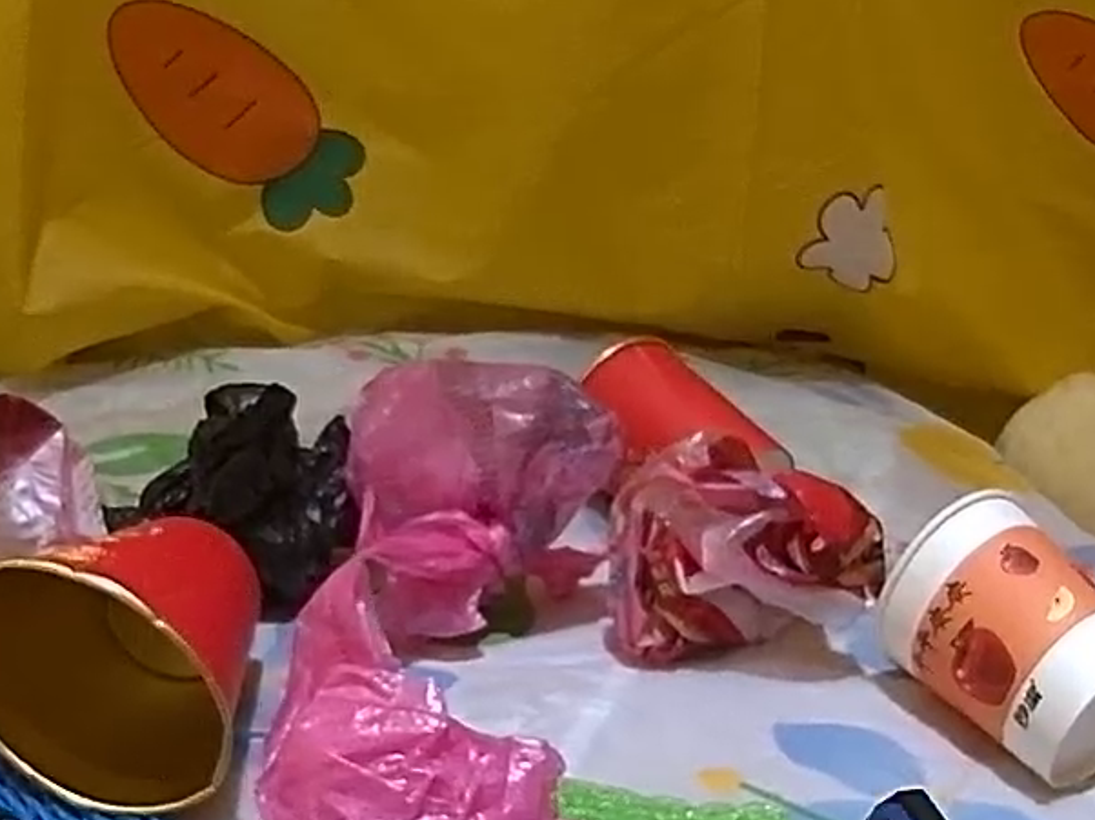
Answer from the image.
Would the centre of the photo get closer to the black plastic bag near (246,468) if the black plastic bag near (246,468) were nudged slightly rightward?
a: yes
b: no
a

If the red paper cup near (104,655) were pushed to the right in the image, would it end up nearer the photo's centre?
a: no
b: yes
b

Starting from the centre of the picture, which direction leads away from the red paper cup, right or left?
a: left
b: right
b

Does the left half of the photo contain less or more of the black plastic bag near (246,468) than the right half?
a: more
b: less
a

